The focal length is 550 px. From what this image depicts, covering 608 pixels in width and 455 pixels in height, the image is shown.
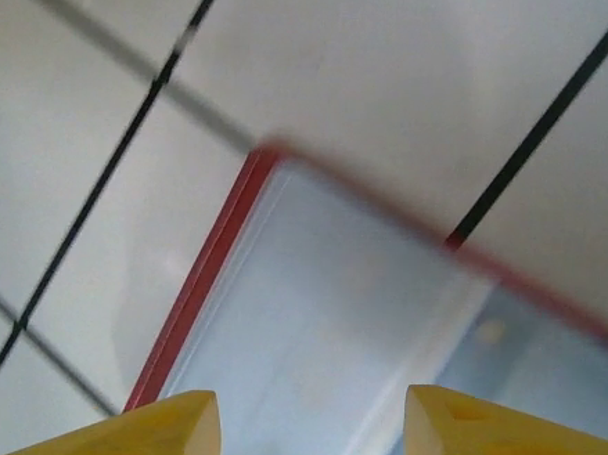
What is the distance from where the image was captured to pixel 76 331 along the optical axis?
183mm

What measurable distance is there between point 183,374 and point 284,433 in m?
0.034

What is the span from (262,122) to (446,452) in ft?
0.366

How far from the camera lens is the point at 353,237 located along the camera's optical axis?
140 millimetres

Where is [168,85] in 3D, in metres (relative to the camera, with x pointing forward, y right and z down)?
(0.167, -0.042, -0.044)

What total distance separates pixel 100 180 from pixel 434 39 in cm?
11.2

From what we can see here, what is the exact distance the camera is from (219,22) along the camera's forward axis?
161 millimetres

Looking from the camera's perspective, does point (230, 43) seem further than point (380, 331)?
Yes

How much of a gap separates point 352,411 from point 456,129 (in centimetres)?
7.8

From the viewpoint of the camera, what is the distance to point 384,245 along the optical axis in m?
0.138

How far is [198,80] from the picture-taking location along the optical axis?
0.537 feet

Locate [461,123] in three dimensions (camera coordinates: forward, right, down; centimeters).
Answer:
(14.2, 4.1, -2.7)

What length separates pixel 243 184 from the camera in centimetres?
15.9

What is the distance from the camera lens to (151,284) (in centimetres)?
17.3

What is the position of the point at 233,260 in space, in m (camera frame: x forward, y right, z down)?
(0.154, -0.020, 0.009)

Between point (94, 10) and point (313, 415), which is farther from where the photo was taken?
point (94, 10)

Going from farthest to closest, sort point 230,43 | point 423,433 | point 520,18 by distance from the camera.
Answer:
point 230,43 > point 520,18 > point 423,433

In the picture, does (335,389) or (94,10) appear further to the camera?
(94,10)

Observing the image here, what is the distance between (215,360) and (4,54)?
0.129 meters

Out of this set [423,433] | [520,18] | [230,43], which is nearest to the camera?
[423,433]

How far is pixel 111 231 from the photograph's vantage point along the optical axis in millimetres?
177

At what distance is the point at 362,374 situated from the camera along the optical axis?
0.462 feet

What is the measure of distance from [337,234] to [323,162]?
2.4cm
